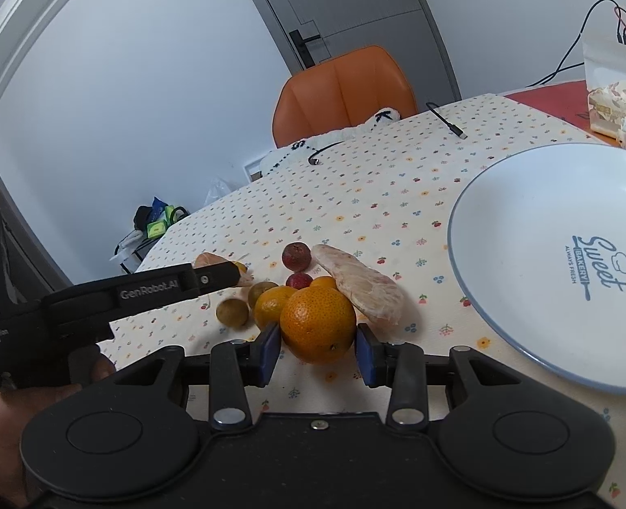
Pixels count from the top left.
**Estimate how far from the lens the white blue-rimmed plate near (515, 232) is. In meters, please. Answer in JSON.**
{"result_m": 0.171}

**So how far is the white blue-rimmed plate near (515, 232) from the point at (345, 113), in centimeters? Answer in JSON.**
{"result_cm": 82.9}

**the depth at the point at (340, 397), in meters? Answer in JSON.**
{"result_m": 0.154}

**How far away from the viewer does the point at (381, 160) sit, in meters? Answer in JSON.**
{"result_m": 0.384}

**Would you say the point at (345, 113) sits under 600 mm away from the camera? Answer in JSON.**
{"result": false}

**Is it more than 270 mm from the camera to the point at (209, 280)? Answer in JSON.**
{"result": false}

